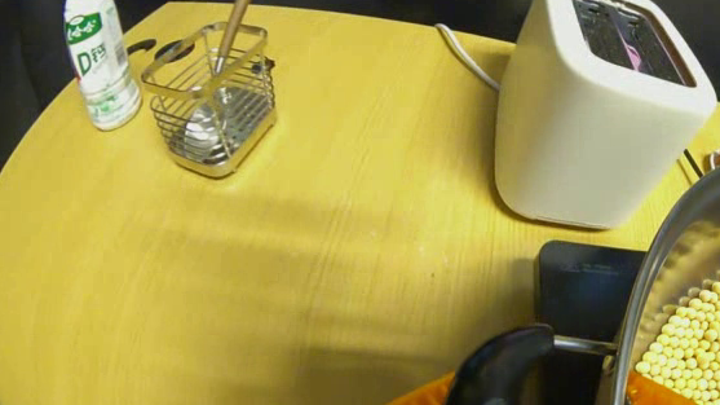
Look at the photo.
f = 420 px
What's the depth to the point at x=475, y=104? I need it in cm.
41 cm.
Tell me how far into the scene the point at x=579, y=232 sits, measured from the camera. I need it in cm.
30 cm.
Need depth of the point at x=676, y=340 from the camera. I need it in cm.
13 cm.
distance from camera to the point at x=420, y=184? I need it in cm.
34 cm.
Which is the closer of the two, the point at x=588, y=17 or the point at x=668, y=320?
The point at x=668, y=320.
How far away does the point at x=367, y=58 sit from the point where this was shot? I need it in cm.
47 cm.
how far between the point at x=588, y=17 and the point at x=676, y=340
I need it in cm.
26 cm.
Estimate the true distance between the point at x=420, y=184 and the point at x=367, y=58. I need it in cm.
22 cm.
